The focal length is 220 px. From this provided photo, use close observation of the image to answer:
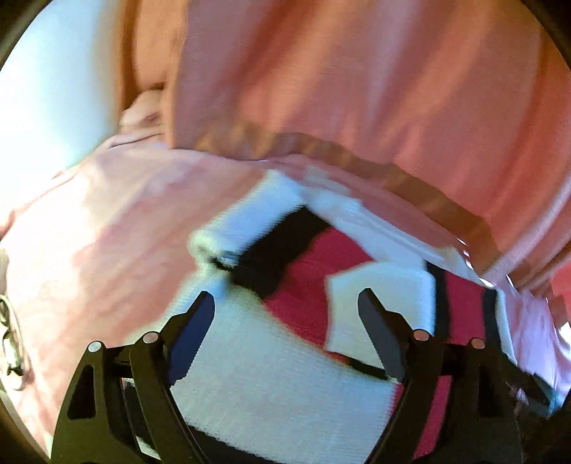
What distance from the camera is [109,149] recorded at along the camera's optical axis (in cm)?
34.1

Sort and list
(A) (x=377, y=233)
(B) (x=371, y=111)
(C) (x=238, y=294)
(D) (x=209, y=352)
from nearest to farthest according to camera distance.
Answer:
(D) (x=209, y=352), (C) (x=238, y=294), (B) (x=371, y=111), (A) (x=377, y=233)

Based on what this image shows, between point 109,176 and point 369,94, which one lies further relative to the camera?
point 109,176

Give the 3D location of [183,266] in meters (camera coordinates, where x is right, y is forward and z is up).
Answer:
(-0.110, 0.222, -0.039)

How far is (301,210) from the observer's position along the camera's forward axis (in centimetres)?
28.0

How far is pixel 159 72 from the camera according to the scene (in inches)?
10.31

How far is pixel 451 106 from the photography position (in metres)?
0.205

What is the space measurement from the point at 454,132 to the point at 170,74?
41.0cm

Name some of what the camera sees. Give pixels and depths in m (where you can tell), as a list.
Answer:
- rolled white cuff (228, 228): 0.229 m
- pink sheet (89, 232)
- orange-pink drape (357, 71): 0.219 m

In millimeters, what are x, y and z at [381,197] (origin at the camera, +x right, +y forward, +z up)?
(180, 374, 62)

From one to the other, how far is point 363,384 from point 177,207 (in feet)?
1.016

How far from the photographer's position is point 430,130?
0.815 feet

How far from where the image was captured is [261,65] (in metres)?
0.247

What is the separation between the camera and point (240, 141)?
0.346 meters

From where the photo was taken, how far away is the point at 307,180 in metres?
0.374

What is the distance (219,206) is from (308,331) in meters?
0.199

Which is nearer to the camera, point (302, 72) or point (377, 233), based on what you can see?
point (302, 72)

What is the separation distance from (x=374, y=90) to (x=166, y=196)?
329 millimetres
